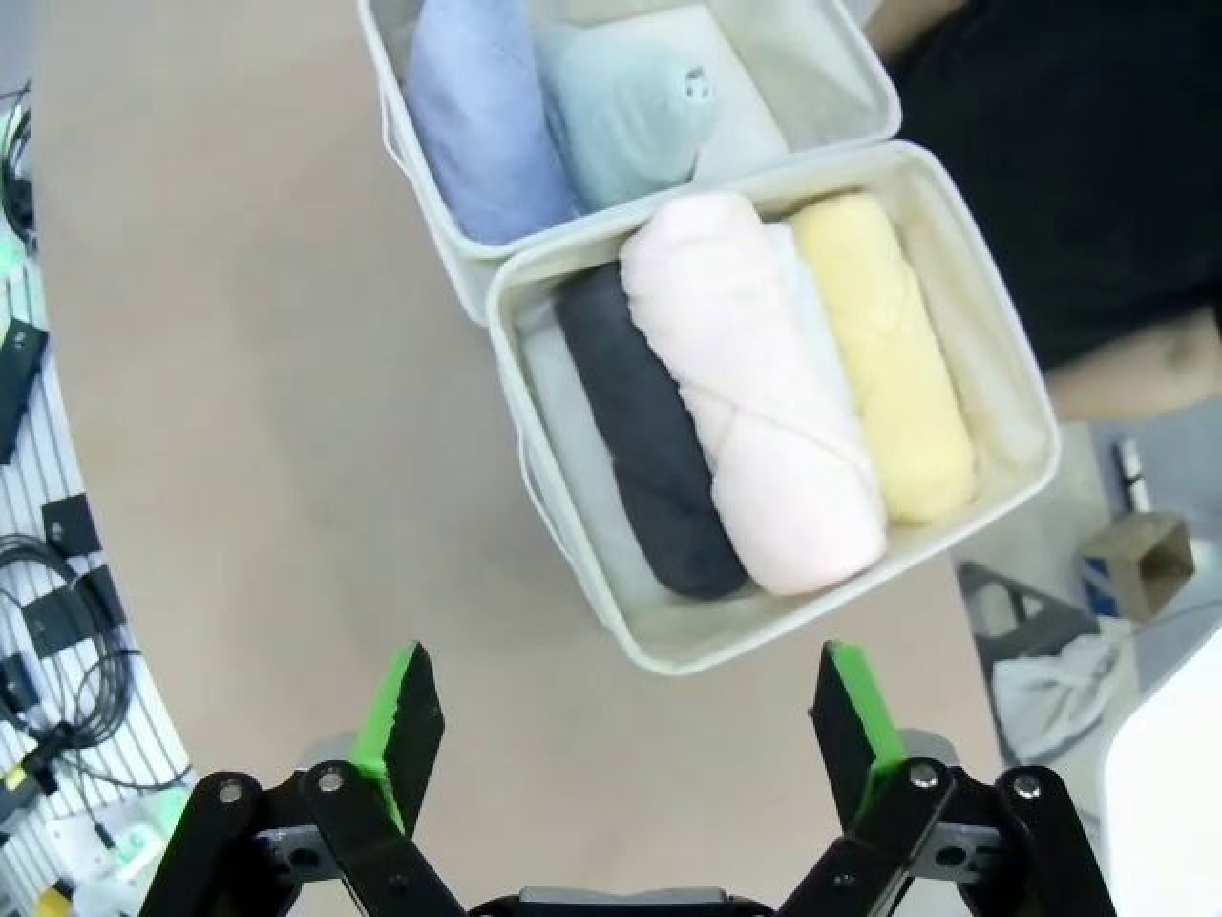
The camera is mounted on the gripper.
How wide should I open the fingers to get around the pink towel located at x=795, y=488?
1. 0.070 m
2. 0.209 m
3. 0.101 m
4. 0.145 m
1. 0.070 m
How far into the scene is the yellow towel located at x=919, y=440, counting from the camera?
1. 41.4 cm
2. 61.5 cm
1. 41.4 cm
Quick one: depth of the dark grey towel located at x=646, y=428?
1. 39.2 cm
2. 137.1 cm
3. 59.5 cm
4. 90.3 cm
1. 39.2 cm
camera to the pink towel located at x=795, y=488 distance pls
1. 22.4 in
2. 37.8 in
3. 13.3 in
3. 13.3 in
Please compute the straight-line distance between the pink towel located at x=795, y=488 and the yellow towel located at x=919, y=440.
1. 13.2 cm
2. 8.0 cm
1. 13.2 cm
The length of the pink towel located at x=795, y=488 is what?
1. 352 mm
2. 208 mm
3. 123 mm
2. 208 mm
